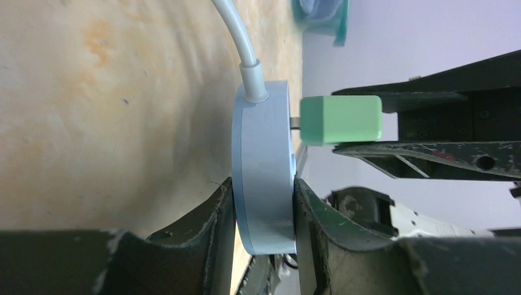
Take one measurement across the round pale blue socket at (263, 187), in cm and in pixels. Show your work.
Real size ≈ 8.0 cm
Edge pixels: (263, 101), (263, 254)
Apparent size = 254 − 101 = 153 px
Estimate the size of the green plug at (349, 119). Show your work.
Real size ≈ 4.4 cm
Edge pixels: (300, 121), (381, 119)
Apparent size = √((381 − 300)² + (121 − 119)²) = 81 px
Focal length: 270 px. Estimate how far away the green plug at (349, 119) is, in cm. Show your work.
Depth = focal length × real size ÷ apparent size = 270 × 4.4 ÷ 81 = 14.7 cm
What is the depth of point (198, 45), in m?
0.153
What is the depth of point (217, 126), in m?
0.183
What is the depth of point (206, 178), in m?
0.172
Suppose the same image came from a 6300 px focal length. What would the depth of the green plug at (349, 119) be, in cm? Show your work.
Depth = focal length × real size ÷ apparent size = 6300 × 4.4 ÷ 81 = 342.2 cm
